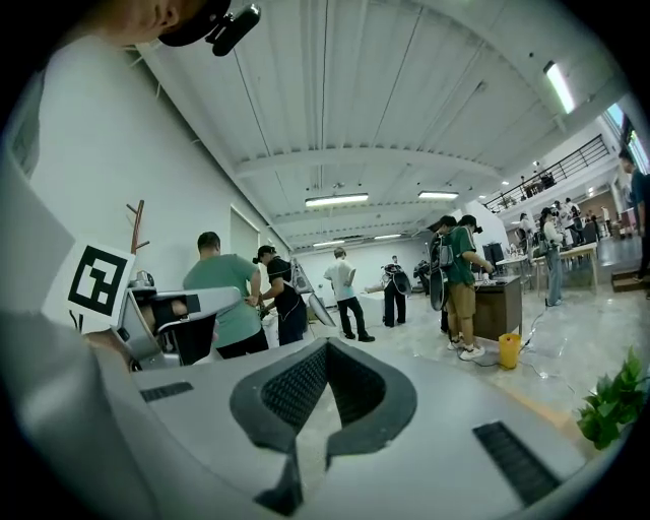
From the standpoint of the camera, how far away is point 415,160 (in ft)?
6.72

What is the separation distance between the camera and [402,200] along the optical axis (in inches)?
150.29

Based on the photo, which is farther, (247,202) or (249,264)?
(247,202)

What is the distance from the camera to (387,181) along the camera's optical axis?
113.56 inches

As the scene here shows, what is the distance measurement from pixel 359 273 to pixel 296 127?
5.01m

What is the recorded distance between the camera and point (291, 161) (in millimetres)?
1863

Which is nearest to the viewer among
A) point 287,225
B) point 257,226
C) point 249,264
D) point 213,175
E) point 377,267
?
point 249,264

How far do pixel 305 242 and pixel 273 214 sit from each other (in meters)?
1.70

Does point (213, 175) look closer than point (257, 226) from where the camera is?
Yes

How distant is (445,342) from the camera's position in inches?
65.28

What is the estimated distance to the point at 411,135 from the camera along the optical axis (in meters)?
1.69

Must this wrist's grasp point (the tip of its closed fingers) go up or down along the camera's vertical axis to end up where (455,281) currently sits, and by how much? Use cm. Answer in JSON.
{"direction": "down", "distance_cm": 17.3}

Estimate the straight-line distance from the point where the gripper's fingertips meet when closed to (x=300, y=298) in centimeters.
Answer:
149.0

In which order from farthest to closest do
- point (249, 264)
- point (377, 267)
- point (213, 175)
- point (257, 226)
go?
point (377, 267) → point (257, 226) → point (213, 175) → point (249, 264)

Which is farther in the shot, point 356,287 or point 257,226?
point 356,287

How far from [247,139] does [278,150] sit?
0.45m

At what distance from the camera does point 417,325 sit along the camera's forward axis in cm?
260.1

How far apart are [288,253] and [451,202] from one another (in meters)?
5.86

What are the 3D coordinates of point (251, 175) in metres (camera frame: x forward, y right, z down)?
(1.892, -1.105, -1.220)

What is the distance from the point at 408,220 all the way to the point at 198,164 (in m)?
6.08

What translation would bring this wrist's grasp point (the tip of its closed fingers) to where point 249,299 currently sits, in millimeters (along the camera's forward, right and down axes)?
(1067, -653, 269)

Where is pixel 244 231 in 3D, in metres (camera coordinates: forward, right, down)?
(2.763, -1.657, -0.578)

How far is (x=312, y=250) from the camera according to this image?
5737mm

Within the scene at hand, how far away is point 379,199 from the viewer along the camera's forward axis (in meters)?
3.66

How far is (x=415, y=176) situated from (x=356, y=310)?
295.9 cm

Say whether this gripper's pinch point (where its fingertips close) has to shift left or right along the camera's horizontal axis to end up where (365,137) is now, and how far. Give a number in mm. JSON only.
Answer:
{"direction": "right", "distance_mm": 507}

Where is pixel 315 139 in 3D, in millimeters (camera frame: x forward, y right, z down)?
(1720, -177, -1600)
